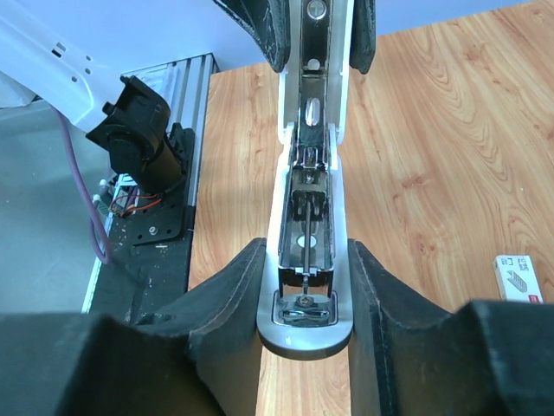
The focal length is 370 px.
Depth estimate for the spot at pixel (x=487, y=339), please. The depth is 3.2cm.
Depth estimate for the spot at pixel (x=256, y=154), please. The depth is 53.6cm.
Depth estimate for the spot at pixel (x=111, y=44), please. The depth is 70.1cm.
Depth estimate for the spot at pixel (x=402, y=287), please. The depth is 9.3cm.
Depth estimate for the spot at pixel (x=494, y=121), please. The depth is 46.0cm.
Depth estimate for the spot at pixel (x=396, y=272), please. The depth is 38.4cm.
